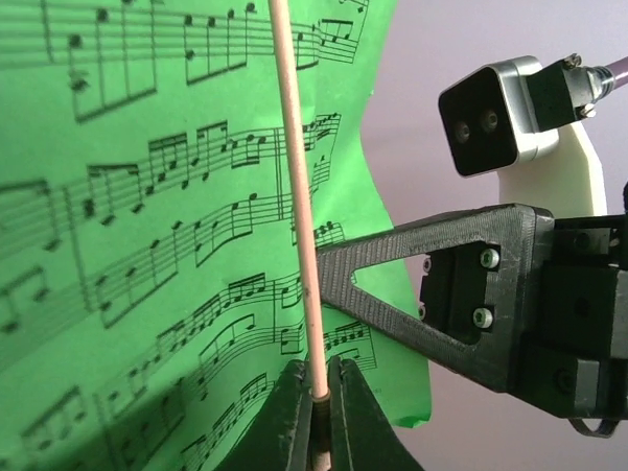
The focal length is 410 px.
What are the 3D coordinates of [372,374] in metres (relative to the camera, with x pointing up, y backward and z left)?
(-0.051, -0.148, -0.021)

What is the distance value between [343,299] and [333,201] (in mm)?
34

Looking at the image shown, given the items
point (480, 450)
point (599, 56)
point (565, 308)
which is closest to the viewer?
point (565, 308)

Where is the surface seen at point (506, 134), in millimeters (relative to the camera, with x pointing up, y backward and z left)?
(40, -158, -75)

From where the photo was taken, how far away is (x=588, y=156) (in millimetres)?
152

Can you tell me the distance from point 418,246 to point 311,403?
0.07 meters

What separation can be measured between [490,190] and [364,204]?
399 millimetres

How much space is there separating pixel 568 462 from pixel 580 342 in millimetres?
533

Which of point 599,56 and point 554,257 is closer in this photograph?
point 554,257

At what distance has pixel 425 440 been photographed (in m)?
0.61

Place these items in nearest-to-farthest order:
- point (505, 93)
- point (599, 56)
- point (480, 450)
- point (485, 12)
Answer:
1. point (505, 93)
2. point (599, 56)
3. point (485, 12)
4. point (480, 450)

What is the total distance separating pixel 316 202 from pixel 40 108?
0.09 m

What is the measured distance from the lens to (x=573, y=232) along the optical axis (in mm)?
137

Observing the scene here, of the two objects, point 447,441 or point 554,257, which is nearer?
point 554,257

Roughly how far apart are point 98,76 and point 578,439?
642 mm

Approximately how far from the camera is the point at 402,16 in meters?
0.50

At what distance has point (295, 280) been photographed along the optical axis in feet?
0.40

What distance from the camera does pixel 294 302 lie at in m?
0.13

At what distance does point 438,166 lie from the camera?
51.5cm

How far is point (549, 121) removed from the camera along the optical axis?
0.15m

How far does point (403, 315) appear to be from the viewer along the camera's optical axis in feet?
0.45

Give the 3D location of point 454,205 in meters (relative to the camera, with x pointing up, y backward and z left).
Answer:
(0.038, -0.516, -0.178)

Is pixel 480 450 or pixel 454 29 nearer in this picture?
pixel 454 29
